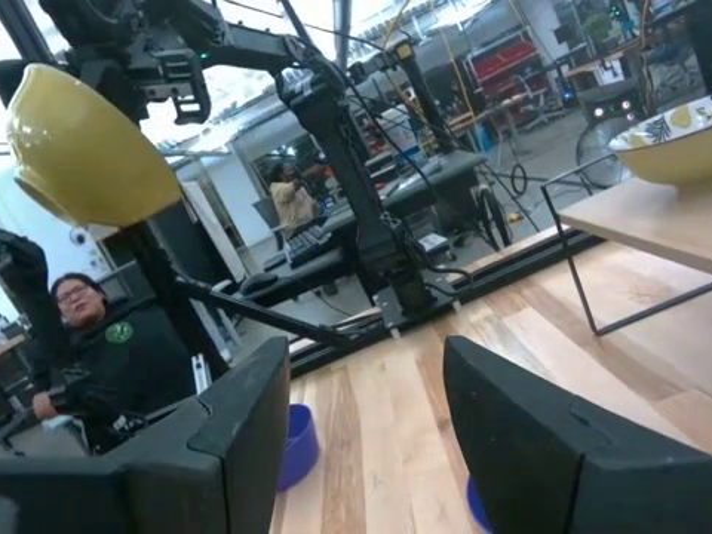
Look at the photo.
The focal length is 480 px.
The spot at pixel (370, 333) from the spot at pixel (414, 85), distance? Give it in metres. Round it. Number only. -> 1.18
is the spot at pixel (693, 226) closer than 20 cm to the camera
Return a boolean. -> false
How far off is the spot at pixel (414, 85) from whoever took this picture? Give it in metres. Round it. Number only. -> 1.71
